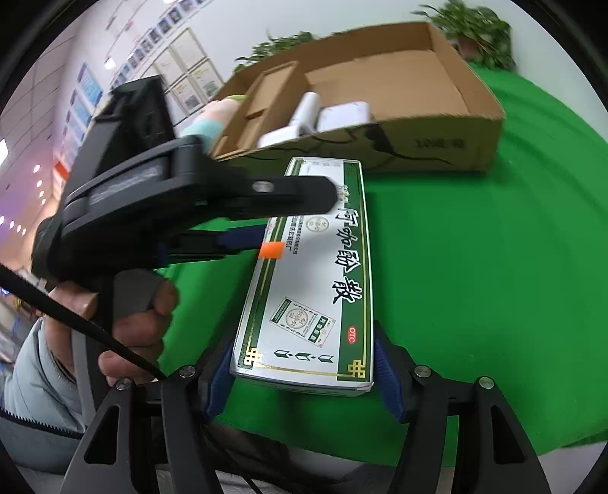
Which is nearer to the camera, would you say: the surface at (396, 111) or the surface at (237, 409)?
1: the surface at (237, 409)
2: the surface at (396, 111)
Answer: 1
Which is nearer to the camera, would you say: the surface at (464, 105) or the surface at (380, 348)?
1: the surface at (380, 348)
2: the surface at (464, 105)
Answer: 1
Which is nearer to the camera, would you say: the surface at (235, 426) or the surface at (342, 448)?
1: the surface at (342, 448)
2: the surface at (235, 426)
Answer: 1
